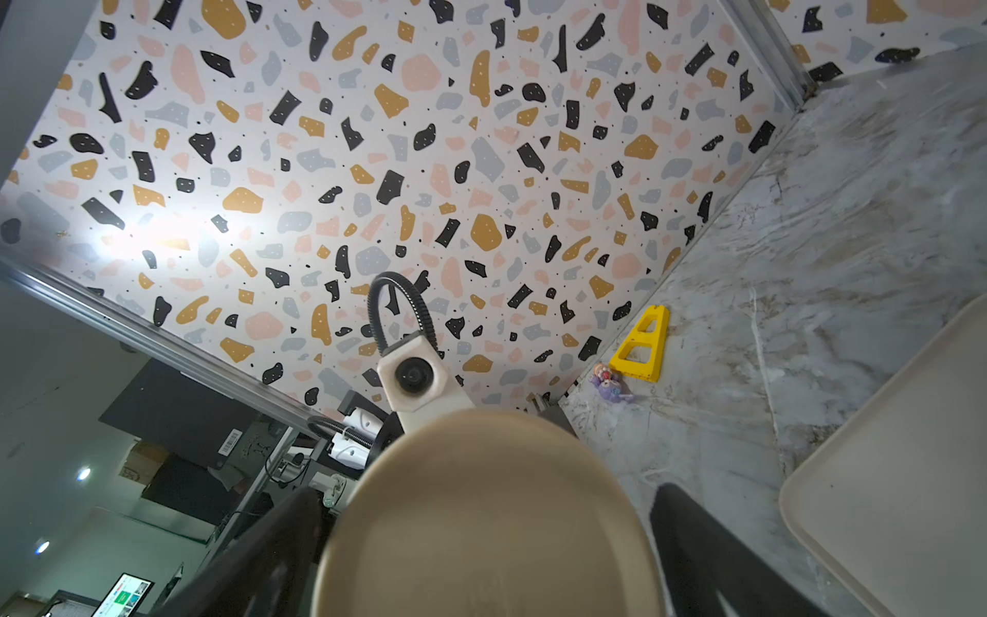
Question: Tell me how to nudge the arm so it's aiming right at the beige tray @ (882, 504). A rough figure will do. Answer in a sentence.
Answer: To center the beige tray @ (882, 504) on the tool axis, the gripper moves 322 mm right and 173 mm down.

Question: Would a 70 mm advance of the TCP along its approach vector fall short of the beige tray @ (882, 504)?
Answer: Yes.

